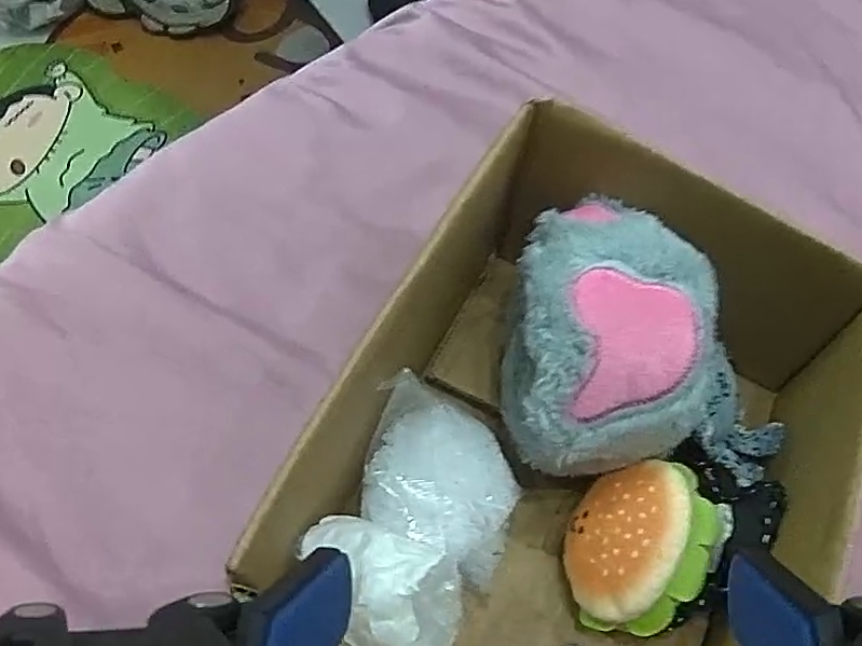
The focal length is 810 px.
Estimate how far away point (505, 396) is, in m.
0.277
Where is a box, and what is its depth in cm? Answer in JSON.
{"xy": [806, 320], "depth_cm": 30.0}
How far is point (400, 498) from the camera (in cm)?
23.8
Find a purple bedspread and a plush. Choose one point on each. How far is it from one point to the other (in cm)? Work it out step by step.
Purple bedspread: pixel (80, 437), depth: about 26.3 cm
Plush: pixel (614, 355), depth: about 24.6 cm
Offset across the image: about 19.6 cm
Depth offset = 26.3 - 24.6 = 1.7 cm
Distance = sqrt(offset across the image^2 + depth offset^2) = sqrt(19.6^2 + 1.7^2) = 19.7 cm
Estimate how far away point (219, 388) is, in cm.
28.6
